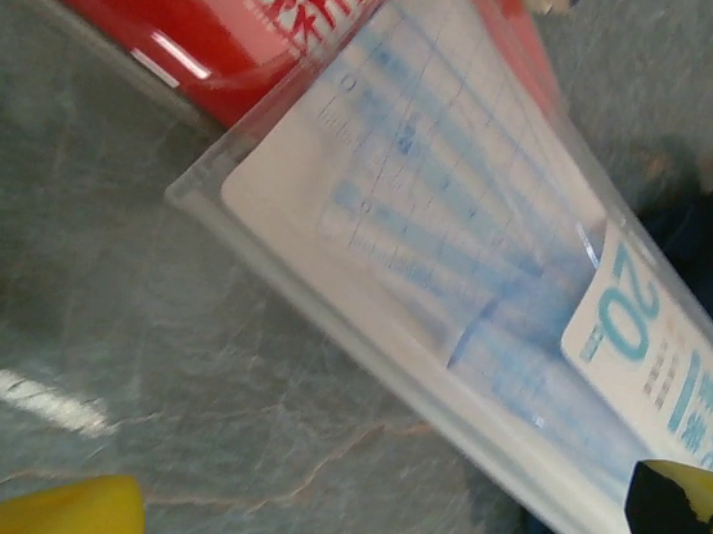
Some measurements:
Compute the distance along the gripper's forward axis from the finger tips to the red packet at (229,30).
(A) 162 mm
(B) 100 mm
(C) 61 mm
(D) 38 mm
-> D
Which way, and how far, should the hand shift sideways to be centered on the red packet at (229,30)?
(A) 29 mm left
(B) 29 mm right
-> A
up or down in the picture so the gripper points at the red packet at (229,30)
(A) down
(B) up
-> B
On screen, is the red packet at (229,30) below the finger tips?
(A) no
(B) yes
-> A
